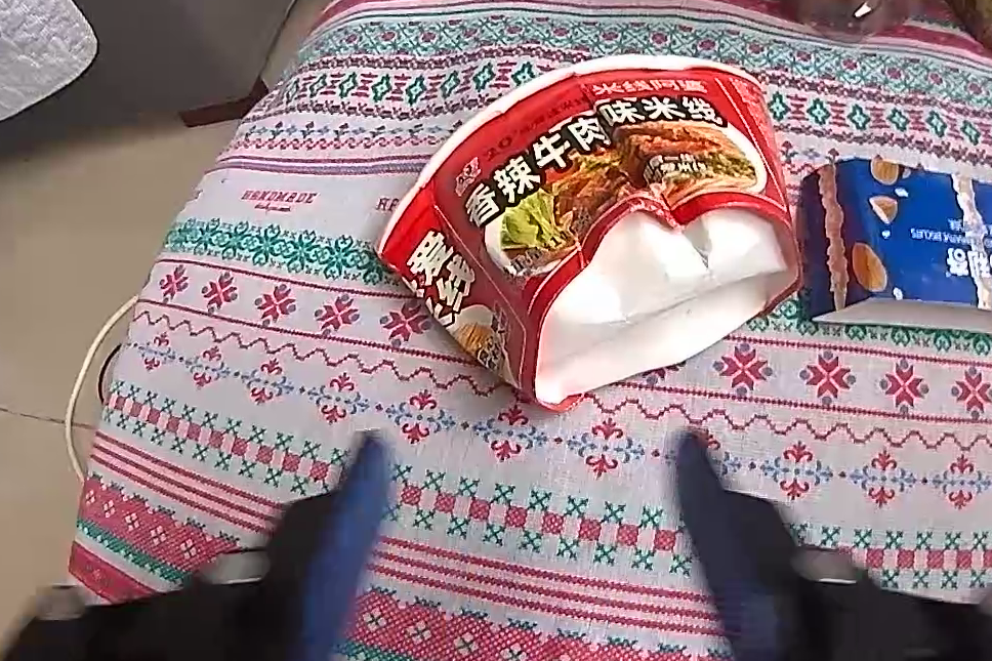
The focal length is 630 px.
the crushed red instant noodle cup @ column 597, row 224 measured width (mm): 122
the crushed red instant noodle cup @ column 597, row 224 to the blue box @ column 900, row 243 straight line (mm): 106
